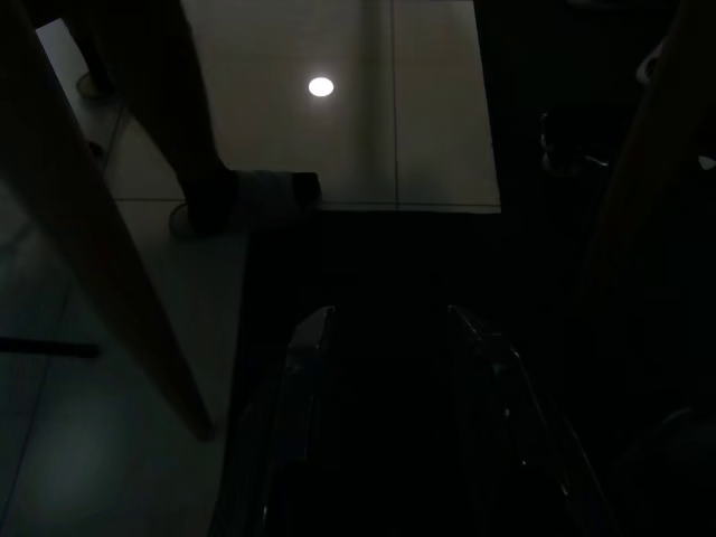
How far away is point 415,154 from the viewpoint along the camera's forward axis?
929 mm

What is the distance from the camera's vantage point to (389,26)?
107.4 centimetres

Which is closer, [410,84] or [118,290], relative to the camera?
[118,290]

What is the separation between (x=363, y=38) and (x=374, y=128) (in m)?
0.263

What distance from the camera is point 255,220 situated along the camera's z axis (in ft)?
2.742

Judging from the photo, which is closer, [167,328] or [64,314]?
[167,328]

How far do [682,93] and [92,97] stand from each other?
1.084m

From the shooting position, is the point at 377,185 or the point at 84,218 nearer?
the point at 84,218

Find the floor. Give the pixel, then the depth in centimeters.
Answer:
(337, 134), 95.3 centimeters

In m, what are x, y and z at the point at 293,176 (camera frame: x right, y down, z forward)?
(-0.130, -0.165, 0.842)

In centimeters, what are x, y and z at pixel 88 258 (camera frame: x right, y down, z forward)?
(-17.9, -0.4, 29.5)

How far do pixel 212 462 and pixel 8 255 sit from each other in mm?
565

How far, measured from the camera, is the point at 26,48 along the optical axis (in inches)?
7.76

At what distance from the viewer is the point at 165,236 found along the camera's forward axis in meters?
0.867

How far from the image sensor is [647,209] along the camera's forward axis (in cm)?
51.2

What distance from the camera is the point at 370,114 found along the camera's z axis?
0.972m

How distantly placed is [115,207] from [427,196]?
0.666m

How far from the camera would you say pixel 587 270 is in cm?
66.2
